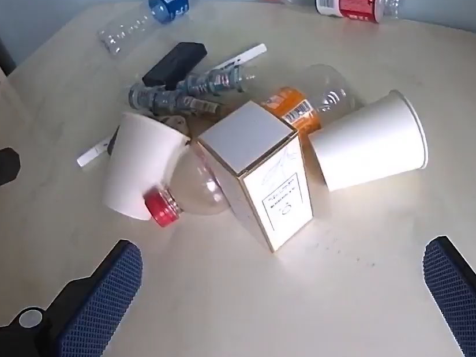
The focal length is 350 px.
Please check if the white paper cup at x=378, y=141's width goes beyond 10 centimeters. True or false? False.
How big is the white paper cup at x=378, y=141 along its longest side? Around 8.6 centimeters.
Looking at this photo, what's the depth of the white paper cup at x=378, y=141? Around 26.9 centimeters.
